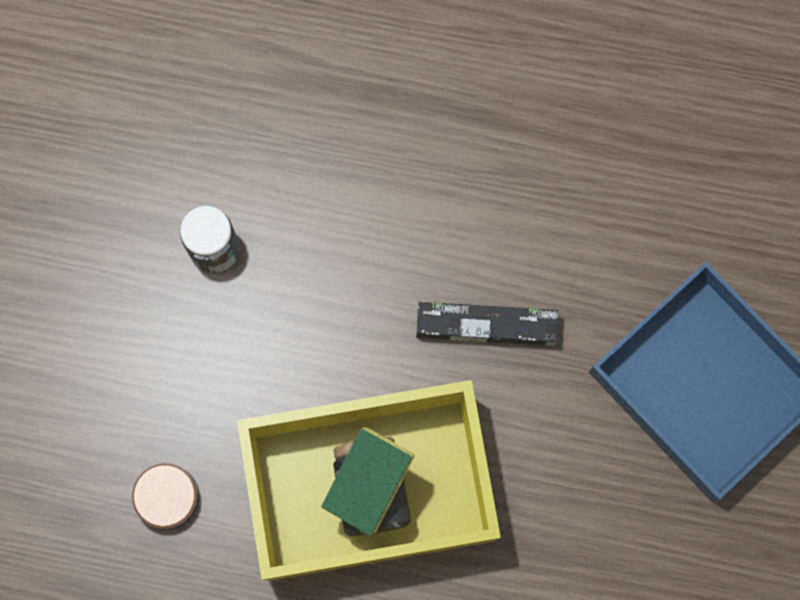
**Range to the point at <348, 450>?
A) 2.06 m
B) 1.27 m
C) 0.78 m**
A

**Range to the jar at <210, 239>?
A) 3.11 m
B) 2.07 m**
B

**Range to the point at <198, 46>?
A) 4.69 m
B) 2.25 m**
B

**Range to the sponge at <367, 481>?
A) 2.01 m
B) 3.98 m
C) 1.01 m
D) 7.91 m**
A

**Range to the bin at <706, 382>?
A) 6.35 m
B) 4.43 m
C) 3.09 m
D) 2.16 m**
D

**Range to the box at <487, 323>?
A) 2.13 m
B) 1.24 m
C) 0.73 m
D) 3.66 m**
A

